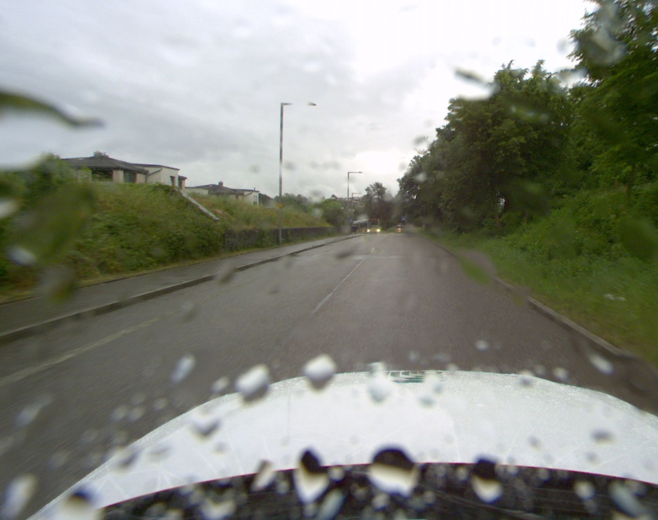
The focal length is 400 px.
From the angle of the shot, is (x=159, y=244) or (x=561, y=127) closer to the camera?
(x=159, y=244)

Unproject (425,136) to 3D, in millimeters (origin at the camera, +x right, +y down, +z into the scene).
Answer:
(13349, -16669, 52469)

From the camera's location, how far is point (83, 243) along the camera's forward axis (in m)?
10.5

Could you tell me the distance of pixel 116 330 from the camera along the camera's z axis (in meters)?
6.44

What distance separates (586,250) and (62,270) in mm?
11861

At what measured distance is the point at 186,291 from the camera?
9.57 m

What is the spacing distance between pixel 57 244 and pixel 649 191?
1482cm

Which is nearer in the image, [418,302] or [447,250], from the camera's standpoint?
[418,302]

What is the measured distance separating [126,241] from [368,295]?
7635 mm

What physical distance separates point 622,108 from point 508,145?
8885 millimetres

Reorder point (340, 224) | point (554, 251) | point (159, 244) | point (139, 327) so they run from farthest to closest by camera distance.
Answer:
1. point (340, 224)
2. point (159, 244)
3. point (554, 251)
4. point (139, 327)

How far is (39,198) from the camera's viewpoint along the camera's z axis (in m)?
11.0

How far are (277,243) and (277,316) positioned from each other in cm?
1763

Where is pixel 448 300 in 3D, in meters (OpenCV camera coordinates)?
(2.18, 0.73, 7.02)

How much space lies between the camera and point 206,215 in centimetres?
1681

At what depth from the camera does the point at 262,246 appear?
21.0m

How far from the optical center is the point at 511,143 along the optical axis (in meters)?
16.2

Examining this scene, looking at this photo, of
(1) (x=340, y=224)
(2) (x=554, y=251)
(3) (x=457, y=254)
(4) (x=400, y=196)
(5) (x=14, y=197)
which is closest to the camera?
(5) (x=14, y=197)

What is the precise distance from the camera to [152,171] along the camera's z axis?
1673 inches

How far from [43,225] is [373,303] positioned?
26.1 ft

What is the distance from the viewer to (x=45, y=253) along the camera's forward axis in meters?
9.54

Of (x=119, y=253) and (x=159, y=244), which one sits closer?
(x=119, y=253)

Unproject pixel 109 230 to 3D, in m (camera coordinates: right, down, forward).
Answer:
(-5.74, -0.86, 12.14)
